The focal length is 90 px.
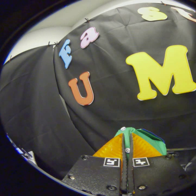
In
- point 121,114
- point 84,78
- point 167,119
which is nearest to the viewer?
point 167,119

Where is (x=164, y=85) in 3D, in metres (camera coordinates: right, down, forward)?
(0.343, -0.078, 0.361)

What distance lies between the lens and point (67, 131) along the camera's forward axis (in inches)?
32.74

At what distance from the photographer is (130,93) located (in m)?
0.51

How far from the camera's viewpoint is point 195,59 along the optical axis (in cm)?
18.7

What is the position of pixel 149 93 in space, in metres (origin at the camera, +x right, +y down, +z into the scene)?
(0.286, -0.029, 0.428)

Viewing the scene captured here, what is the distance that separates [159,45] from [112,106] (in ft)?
1.82

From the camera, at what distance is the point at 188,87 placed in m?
0.27

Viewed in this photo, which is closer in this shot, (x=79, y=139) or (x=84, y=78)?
(x=84, y=78)

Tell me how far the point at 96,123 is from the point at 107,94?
0.34 meters

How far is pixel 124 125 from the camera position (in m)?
0.61

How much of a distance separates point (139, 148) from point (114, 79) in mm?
510

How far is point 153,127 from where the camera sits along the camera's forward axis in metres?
0.48

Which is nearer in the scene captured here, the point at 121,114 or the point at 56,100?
the point at 121,114

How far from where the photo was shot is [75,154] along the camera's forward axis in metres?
0.76

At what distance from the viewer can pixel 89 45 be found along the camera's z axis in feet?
1.95

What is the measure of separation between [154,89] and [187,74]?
22.0 cm
